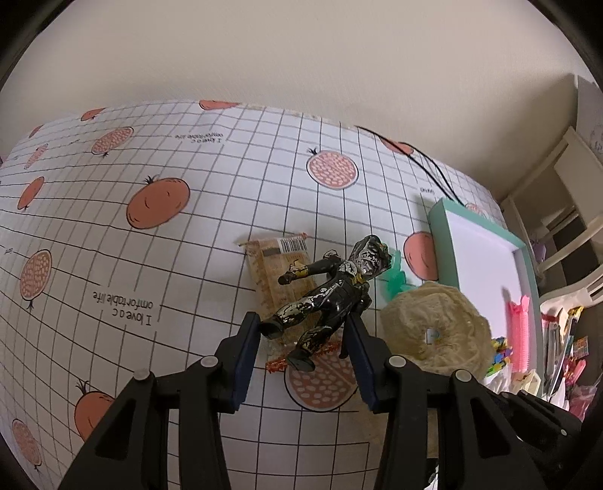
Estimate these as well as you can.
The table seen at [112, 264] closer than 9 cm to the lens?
No

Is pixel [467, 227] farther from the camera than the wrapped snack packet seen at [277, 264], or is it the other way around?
Pixel [467, 227]

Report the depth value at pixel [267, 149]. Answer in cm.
25.3 cm

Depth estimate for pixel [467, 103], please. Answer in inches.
10.1 in

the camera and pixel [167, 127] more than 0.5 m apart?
No

